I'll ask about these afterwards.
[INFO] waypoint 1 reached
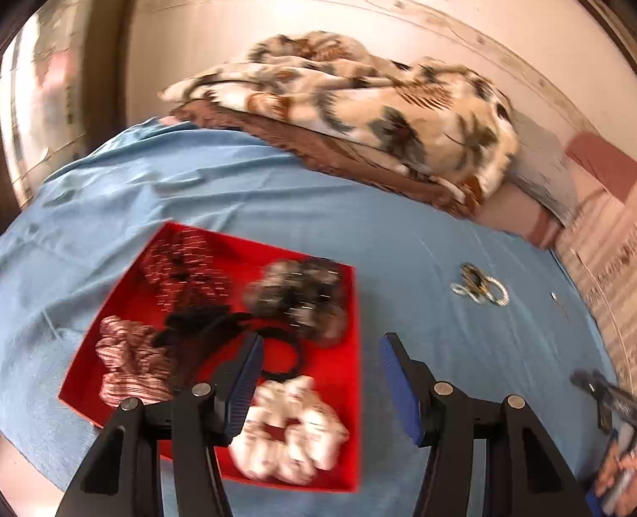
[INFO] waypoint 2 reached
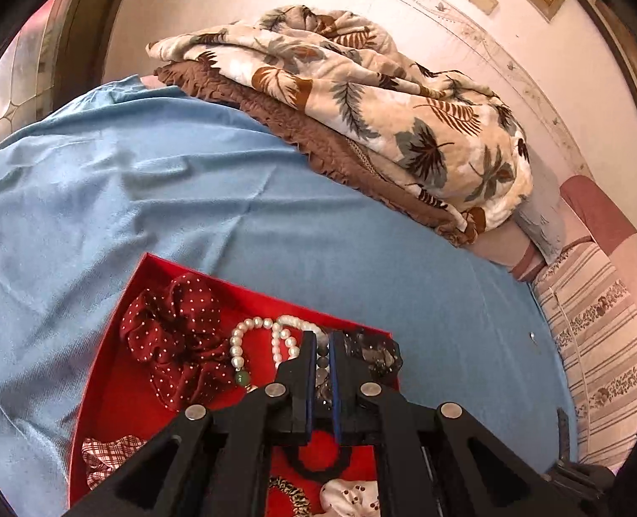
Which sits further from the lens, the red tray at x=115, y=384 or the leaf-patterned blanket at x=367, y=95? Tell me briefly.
The farther one is the leaf-patterned blanket.
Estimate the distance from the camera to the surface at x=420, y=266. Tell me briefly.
Close to 0.423 m.
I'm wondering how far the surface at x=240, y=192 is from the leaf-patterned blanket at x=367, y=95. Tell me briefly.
Somewhere around 0.310 m.
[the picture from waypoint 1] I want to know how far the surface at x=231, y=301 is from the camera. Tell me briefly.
Estimated at 0.254 m.
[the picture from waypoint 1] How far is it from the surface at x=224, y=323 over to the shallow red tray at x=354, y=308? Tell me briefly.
Estimated: 0.126 m.
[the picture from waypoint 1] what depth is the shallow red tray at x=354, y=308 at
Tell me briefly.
About 0.252 m from the camera.
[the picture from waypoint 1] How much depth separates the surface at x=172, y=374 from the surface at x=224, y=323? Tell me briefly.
0.047 m more distance.
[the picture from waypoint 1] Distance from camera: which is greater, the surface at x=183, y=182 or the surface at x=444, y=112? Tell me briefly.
The surface at x=444, y=112 is further.
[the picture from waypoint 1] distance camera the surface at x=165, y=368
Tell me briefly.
Roughly 0.162 m.
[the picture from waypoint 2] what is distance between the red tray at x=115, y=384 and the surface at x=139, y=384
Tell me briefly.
Approximately 0.019 m.
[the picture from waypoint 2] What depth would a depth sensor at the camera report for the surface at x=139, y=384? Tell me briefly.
Roughly 0.131 m.
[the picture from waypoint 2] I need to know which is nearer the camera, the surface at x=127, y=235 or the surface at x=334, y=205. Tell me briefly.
I'd say the surface at x=127, y=235.
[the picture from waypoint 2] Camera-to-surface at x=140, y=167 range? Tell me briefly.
Its depth is about 0.260 m.
